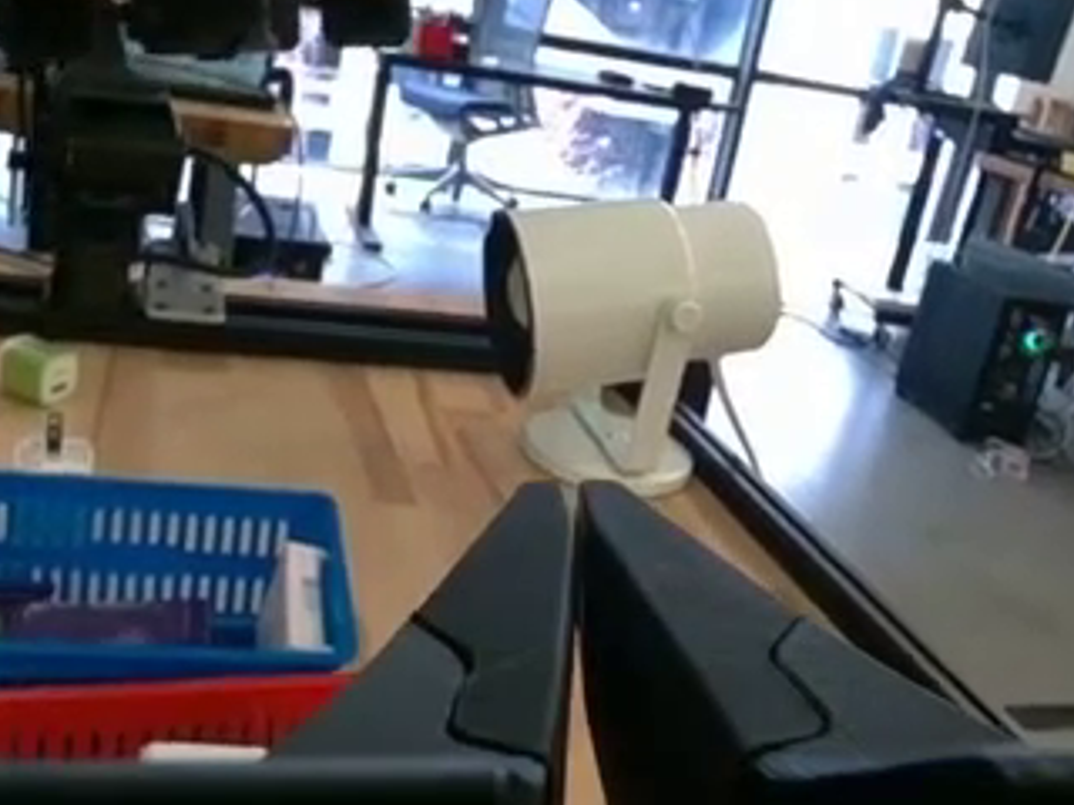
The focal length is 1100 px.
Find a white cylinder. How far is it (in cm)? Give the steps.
Position in the image: (595, 263)
Endpoints: (623, 203), (641, 370)
Apparent size = √((641 − 623)² + (370 − 203)²) = 168 px
Actual size ≈ 9.3 cm
Distance from the camera = focal length × actual size / apparent size = 1100 × 9.3 / 168 = 60.9 cm
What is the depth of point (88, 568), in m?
0.42
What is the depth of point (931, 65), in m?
3.72
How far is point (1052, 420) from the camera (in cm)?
330.5
